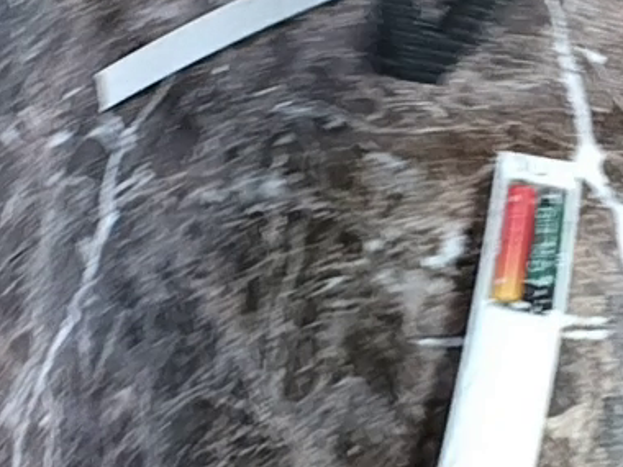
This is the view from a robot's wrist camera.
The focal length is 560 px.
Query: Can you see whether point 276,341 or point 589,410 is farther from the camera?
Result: point 276,341
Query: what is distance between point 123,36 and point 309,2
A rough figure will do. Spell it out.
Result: four inches
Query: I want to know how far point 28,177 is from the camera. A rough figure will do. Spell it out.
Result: eleven inches
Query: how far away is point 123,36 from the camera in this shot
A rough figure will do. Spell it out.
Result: twelve inches
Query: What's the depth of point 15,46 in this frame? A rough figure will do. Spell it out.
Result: thirteen inches
